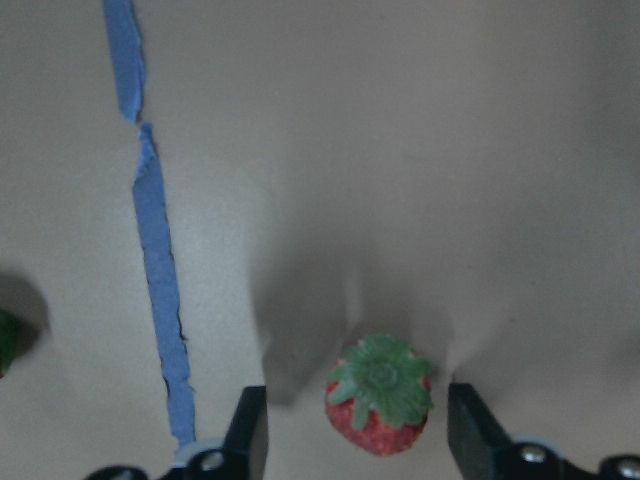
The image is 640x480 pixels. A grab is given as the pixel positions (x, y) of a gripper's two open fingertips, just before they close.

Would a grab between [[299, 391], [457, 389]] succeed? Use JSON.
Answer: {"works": true}

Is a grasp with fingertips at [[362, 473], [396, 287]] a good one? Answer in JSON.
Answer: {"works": true}

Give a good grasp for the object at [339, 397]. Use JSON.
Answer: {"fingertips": [[291, 393], [465, 375]]}

